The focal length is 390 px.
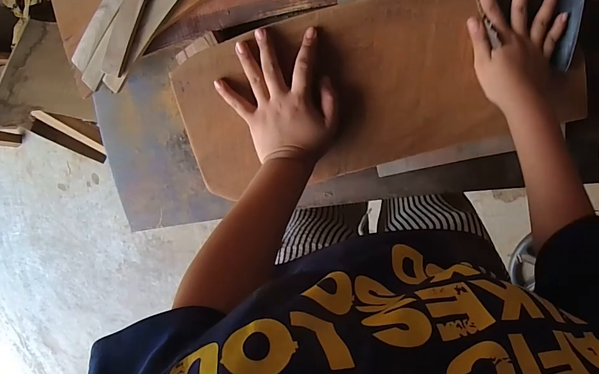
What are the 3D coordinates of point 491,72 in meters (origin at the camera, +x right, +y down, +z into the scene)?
(0.196, -0.130, 0.368)

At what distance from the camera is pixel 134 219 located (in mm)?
621

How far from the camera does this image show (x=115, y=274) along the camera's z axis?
1.70 meters

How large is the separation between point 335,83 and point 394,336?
31.5 cm

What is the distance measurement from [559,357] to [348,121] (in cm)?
34.5

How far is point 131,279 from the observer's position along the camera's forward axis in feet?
5.53

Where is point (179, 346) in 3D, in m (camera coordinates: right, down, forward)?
(-0.083, 0.096, 0.229)

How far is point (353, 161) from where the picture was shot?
475mm

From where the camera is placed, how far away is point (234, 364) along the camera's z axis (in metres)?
0.17

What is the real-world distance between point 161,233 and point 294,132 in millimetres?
1306

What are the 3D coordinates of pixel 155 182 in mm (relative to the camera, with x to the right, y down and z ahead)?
(-234, -13, 597)

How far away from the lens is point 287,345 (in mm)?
176

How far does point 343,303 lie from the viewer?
22.4cm

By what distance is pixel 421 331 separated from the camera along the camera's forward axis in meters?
0.18

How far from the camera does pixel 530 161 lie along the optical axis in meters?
0.35
